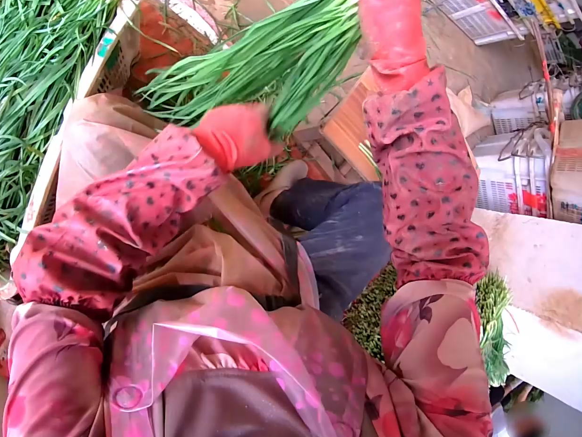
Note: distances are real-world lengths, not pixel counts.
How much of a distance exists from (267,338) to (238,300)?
42 millimetres

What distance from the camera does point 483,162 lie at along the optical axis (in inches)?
50.47

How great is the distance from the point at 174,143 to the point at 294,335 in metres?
0.213

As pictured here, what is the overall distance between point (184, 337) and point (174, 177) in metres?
0.144

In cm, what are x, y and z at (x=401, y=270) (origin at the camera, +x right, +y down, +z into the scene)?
(12.5, 5.7, 30.5)

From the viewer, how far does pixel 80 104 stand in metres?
0.304

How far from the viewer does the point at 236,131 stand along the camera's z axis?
0.991 ft

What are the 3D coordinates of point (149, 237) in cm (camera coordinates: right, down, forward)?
(-13.6, 1.9, 25.5)

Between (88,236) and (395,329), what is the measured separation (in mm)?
321

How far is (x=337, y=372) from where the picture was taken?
22.6cm

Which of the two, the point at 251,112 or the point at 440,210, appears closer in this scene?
the point at 440,210

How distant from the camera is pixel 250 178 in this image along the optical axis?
83.2cm

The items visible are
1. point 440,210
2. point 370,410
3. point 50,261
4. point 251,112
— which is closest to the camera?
point 50,261

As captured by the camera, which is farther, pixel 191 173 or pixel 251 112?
pixel 251 112

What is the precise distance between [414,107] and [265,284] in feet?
0.915

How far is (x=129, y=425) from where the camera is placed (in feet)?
0.451

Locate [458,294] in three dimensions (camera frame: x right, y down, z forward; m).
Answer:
(0.166, 0.074, 0.243)

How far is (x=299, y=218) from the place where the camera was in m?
0.697

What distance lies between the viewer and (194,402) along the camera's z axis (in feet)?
0.557

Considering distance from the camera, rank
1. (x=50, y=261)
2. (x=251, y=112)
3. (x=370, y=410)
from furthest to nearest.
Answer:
1. (x=251, y=112)
2. (x=370, y=410)
3. (x=50, y=261)

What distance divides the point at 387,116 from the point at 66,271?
0.308m

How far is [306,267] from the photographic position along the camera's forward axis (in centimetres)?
48.1
